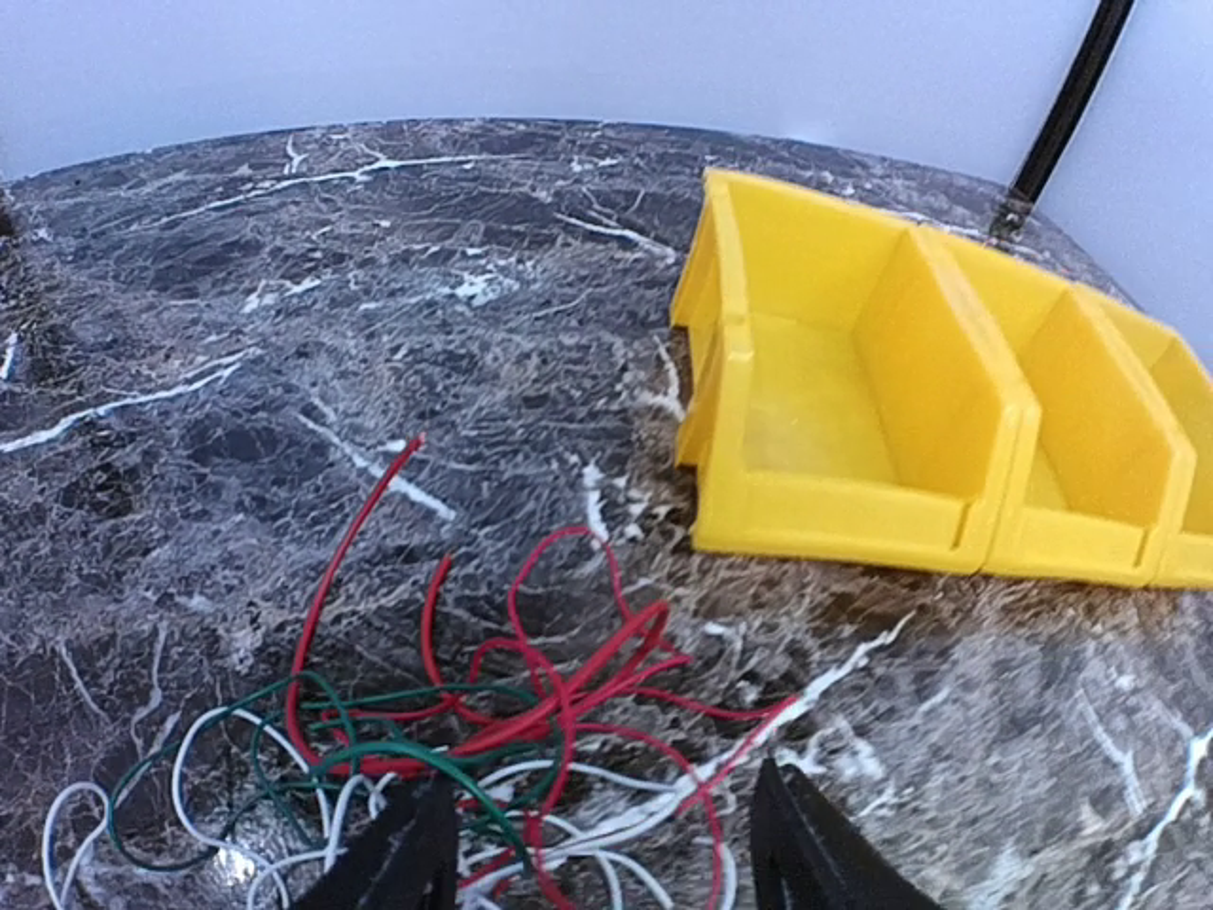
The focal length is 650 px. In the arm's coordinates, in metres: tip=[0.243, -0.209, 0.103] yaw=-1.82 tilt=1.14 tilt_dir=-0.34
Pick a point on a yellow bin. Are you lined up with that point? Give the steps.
Yellow bin: at (834, 503)
Spot straight below the gripper: (542, 860)
Gap right in the picture ≈ 0.092 m
Gap up in the picture ≈ 0.108 m
Picture right, in the arm's axes = (cos(yaw), sin(yaw)) = (cos(-1.82), sin(-1.82)) = (-0.247, -0.969)
Picture up, in the arm's axes = (-sin(yaw), cos(yaw)) = (0.969, -0.247)
Move = gap right * picture right + gap up * picture up = 0.092 * (-0.247, -0.969) + 0.108 * (0.969, -0.247) = (0.082, -0.116) m
Goal = tip + move = (0.243, -0.209) + (0.082, -0.116) = (0.325, -0.325) m
Distance to move = sqrt(0.082^2 + (-0.116)^2) = 0.142 m
Lined up (within 0.02 m)? 0.142 >= 0.02, so no
